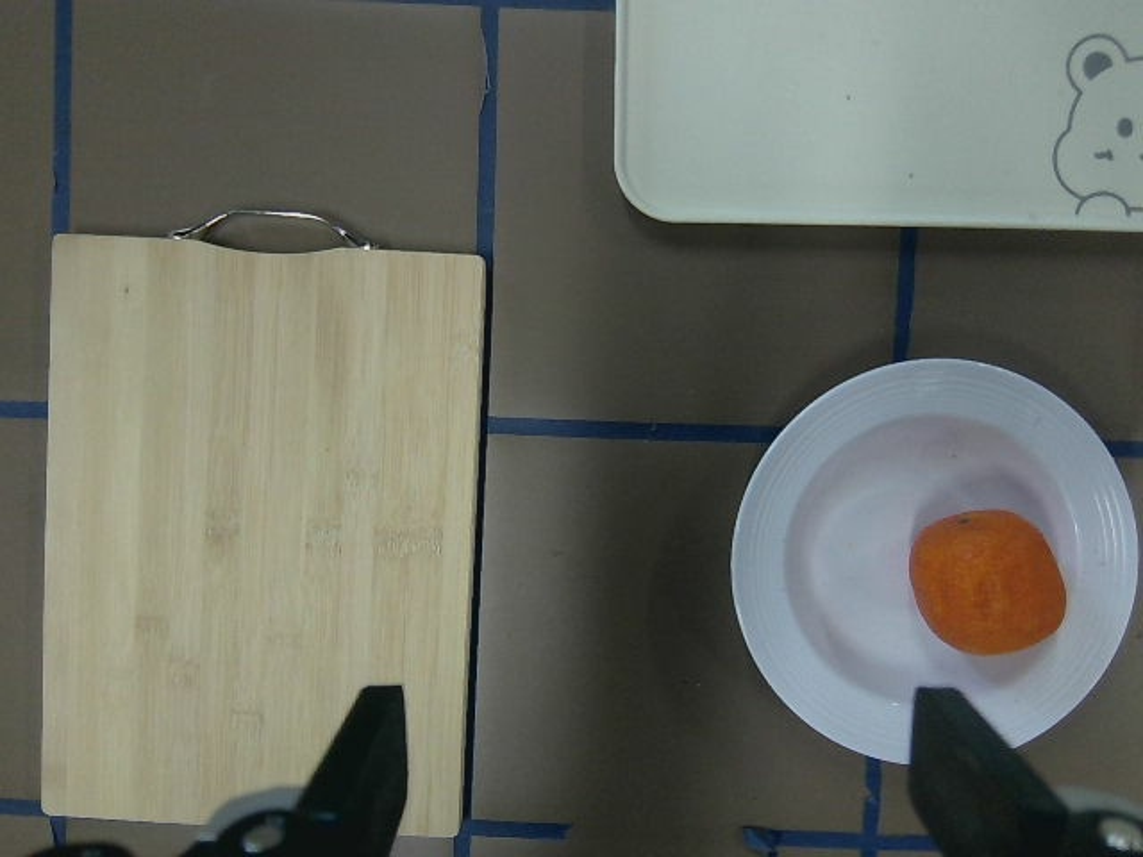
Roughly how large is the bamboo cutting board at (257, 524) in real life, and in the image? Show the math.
Actual span: about 30.9 cm
Edges: (244, 792), (271, 253)
Span in pixels = sqrt((271 - 244)^2 + (792 - 253)^2) = 540 px
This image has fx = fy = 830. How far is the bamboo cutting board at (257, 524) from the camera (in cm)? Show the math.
Depth = focal length * actual span / span in pixels = 830 * 30.9 / 540 = 47.5 cm
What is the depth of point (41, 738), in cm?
48.7
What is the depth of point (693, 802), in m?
0.49
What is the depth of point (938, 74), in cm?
46.5
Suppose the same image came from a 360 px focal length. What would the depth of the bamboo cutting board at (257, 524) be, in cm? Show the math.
Depth = focal length * actual span / span in pixels = 360 * 30.9 / 540 = 20.6 cm
